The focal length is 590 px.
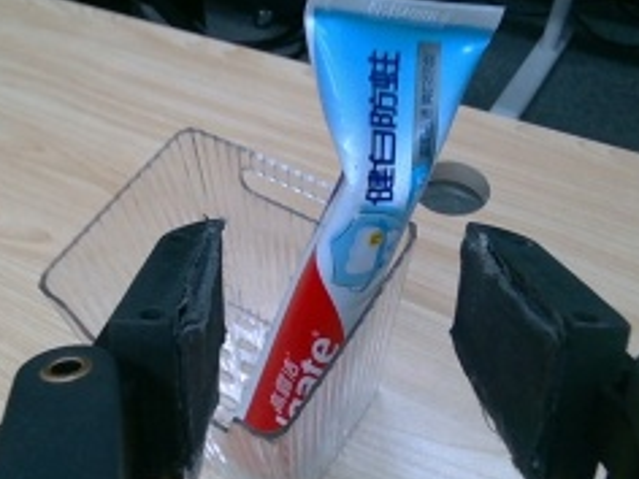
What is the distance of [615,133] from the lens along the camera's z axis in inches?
53.17

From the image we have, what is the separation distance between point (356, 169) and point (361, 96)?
20mm

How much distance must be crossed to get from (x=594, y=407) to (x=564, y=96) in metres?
1.524

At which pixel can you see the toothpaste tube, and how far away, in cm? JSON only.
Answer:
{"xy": [366, 212], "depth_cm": 16.9}

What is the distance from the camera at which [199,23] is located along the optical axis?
1.648 meters

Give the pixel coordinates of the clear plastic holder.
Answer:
(131,242)

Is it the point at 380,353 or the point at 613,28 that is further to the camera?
the point at 613,28

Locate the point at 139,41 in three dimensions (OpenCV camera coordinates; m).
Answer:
(-0.157, -0.172, 0.507)

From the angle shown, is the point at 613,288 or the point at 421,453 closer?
the point at 421,453

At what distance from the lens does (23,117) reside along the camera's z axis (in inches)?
17.40

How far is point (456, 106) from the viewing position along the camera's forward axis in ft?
0.570

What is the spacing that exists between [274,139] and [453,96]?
258mm

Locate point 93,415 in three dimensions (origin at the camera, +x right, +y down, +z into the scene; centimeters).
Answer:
(-2.3, 1.8, 5.9)

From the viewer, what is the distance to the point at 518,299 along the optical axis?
83 millimetres

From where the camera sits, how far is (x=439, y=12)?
0.541 ft

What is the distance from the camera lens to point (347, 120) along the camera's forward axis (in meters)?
0.163

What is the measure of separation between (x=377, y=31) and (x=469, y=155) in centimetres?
25.3

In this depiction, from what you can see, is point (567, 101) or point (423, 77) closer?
point (423, 77)

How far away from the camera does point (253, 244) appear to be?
27.5 centimetres
